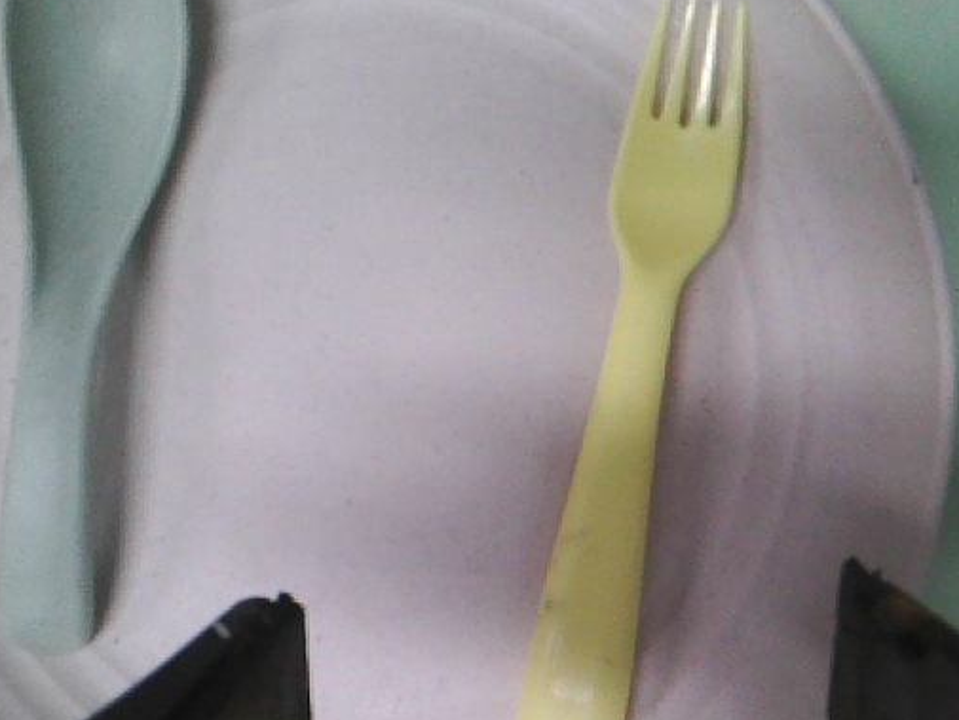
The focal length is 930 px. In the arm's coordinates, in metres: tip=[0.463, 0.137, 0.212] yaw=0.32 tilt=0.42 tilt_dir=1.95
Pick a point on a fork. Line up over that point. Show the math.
Fork: at (680, 149)
Spot straight below the gripper: (578, 585)
Offset right in the picture ≈ 0.023 m
Offset up in the picture ≈ 0.087 m
Picture right, in the arm's axes = (cos(yaw), sin(yaw)) = (cos(0.32), sin(0.32)) = (0.949, 0.315)
Picture up, in the arm's axes = (-sin(yaw), cos(yaw)) = (-0.315, 0.949)
Move = offset right × picture right + offset up × picture up = 0.023 × (0.949, 0.315) + 0.087 × (-0.315, 0.949) = (-0.006, 0.090) m
Target = tip + move = (0.463, 0.137) + (-0.006, 0.090) = (0.457, 0.227) m
Length of the move = √((-0.006)² + 0.090²) = 0.090 m
Lined up before the move (within 0.02 m)? 0.090 ≥ 0.02, so no
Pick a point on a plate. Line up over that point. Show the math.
Plate: at (365, 301)
Spot straight below the gripper: (578, 585)
Offset right in the picture ≈ -0.044 m
Offset up in the picture ≈ 0.060 m
Picture right, in the arm's axes = (cos(yaw), sin(yaw)) = (cos(0.32), sin(0.32)) = (0.949, 0.315)
Picture up, in the arm's axes = (-sin(yaw), cos(yaw)) = (-0.315, 0.949)
Move = offset right × picture right + offset up × picture up = -0.044 × (0.949, 0.315) + 0.060 × (-0.315, 0.949) = (-0.061, 0.043) m
Target = tip + move = (0.463, 0.137) + (-0.061, 0.043) = (0.402, 0.180) m
Length of the move = √((-0.061)² + 0.043²) = 0.075 m
Lined up before the move (within 0.02 m)? 0.075 ≥ 0.02, so no
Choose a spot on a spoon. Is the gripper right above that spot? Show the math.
Spoon: at (94, 40)
Spot straight below the gripper: (578, 585)
Offset right in the picture ≈ -0.101 m
Offset up in the picture ≈ 0.118 m
Picture right, in the arm's axes = (cos(yaw), sin(yaw)) = (cos(0.32), sin(0.32)) = (0.949, 0.315)
Picture up, in the arm's axes = (-sin(yaw), cos(yaw)) = (-0.315, 0.949)
Move = offset right × picture right + offset up × picture up = -0.101 × (0.949, 0.315) + 0.118 × (-0.315, 0.949) = (-0.133, 0.080) m
Target = tip + move = (0.463, 0.137) + (-0.133, 0.080) = (0.330, 0.217) m
Length of the move = √((-0.133)² + 0.080²) = 0.155 m
Lined up (within 0.02 m)? 0.155 ≥ 0.02, so no
